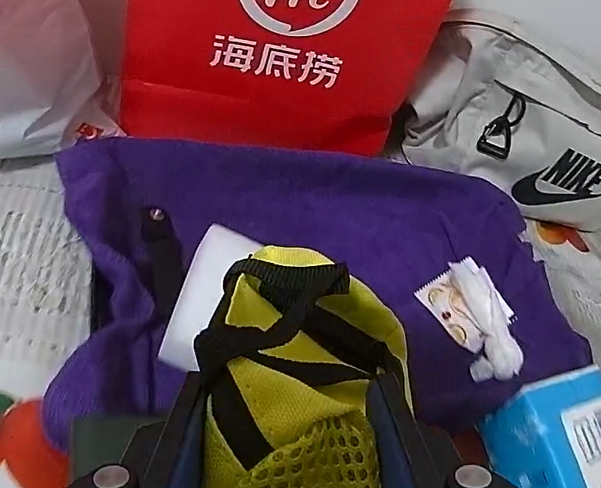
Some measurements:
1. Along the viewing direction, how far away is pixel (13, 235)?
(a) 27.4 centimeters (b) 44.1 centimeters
a
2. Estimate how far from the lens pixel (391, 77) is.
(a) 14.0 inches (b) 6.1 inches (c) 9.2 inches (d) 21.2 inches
a
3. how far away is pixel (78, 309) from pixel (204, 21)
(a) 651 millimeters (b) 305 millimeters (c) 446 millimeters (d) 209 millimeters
d
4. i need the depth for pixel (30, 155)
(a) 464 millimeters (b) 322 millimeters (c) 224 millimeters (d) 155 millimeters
b
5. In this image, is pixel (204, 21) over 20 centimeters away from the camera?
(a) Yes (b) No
a
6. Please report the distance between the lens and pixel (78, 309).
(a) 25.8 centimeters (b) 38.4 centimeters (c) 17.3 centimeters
a
